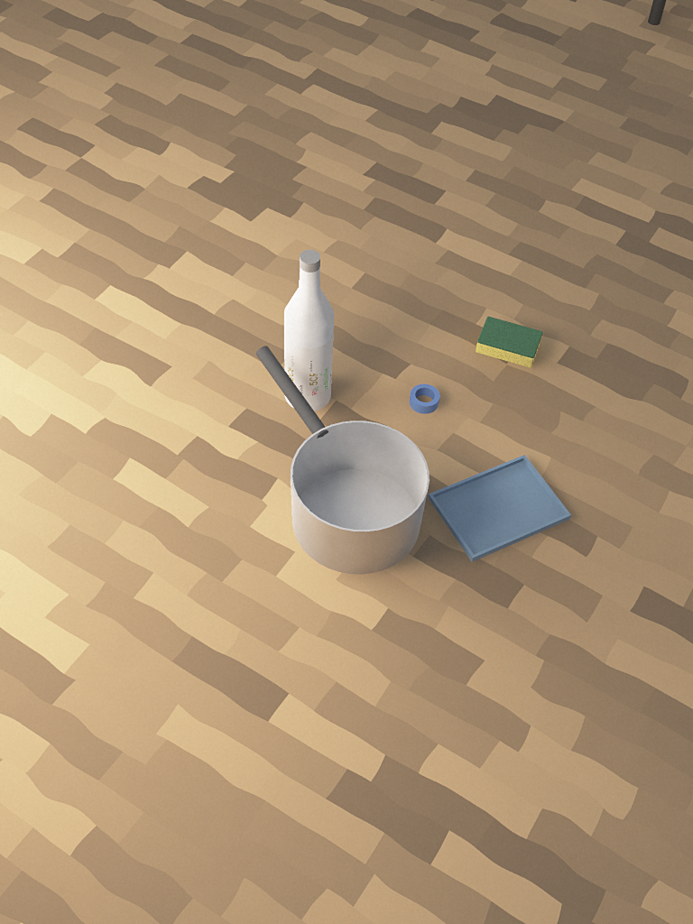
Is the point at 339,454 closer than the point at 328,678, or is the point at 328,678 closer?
the point at 328,678

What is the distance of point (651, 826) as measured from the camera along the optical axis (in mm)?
1473

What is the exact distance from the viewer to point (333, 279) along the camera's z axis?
206.8cm

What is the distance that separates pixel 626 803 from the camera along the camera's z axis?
58.68 inches

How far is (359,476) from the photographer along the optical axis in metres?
1.79

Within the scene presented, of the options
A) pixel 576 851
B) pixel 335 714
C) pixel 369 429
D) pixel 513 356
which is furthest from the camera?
pixel 513 356

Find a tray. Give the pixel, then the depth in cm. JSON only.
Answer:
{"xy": [498, 507], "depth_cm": 176.8}

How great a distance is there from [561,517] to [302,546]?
0.40m

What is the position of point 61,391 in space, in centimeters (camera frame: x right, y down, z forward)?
(-46.5, -11.6, 188.3)

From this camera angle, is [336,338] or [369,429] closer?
[369,429]

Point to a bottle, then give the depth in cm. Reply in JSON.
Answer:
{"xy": [309, 335], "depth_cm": 173.5}

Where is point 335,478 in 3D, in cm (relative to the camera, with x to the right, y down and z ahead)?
(-1.8, 2.6, 178.9)

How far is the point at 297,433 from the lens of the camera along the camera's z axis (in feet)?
6.06

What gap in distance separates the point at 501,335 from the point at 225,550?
616 millimetres

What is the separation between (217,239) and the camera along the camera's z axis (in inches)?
83.50

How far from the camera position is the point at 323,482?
5.853ft

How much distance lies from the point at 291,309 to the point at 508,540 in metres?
0.47

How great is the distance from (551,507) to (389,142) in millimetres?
926

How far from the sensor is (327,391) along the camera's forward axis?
1860 millimetres
